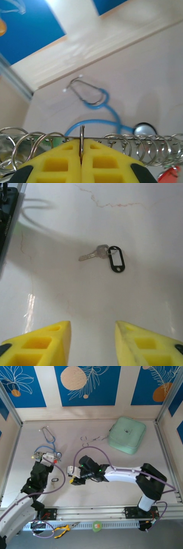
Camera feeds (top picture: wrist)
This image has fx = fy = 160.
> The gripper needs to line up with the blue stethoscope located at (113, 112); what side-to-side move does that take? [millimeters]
right: 73 millimeters
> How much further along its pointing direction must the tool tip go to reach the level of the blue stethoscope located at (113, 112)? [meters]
0.229 meters
